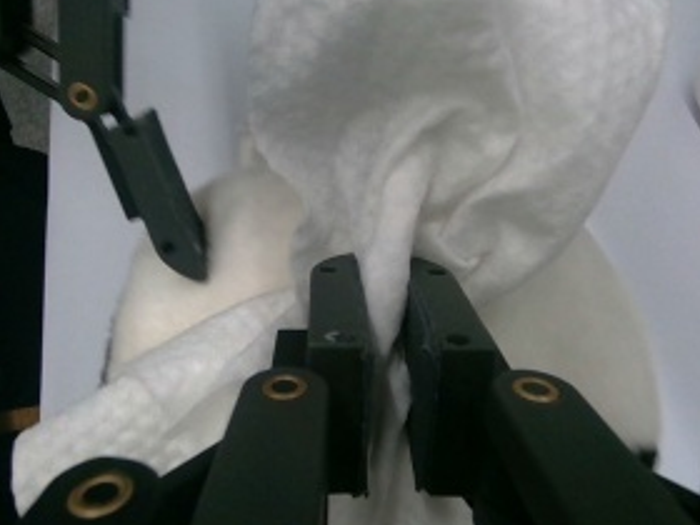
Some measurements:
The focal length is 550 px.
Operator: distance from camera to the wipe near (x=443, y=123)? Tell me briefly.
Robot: 9.8 centimeters.
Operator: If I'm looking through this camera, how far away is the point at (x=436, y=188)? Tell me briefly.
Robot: Approximately 10.5 centimeters.
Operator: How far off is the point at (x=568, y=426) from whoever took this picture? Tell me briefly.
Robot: About 6.3 centimeters from the camera.
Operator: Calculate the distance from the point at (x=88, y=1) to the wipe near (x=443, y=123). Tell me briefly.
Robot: Somewhere around 7.9 centimeters.
